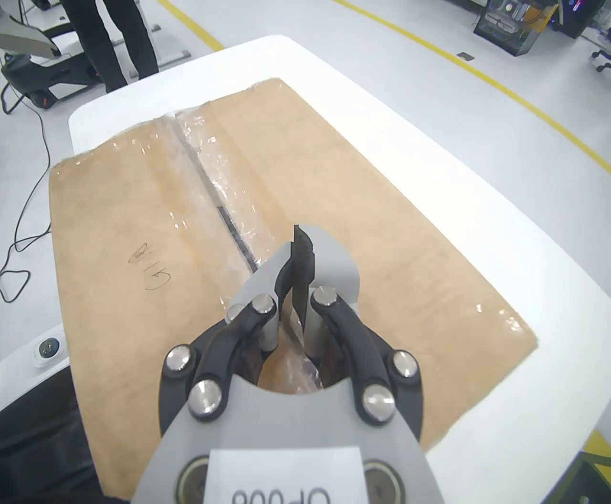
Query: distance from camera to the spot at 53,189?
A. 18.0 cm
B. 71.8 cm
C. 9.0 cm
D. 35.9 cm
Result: A
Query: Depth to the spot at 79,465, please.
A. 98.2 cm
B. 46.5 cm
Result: B
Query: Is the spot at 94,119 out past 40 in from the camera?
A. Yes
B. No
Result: B
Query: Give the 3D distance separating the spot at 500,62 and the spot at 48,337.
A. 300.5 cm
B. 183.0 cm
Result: A
